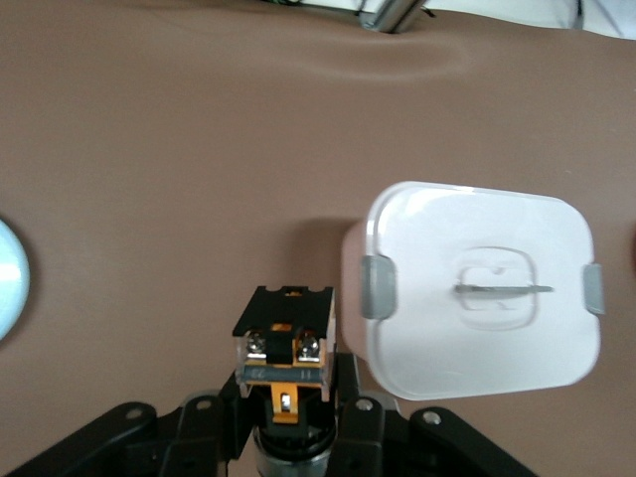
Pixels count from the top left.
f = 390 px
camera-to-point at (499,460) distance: 9cm.
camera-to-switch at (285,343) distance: 11cm.
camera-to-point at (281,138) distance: 54cm.
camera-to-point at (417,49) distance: 63cm.
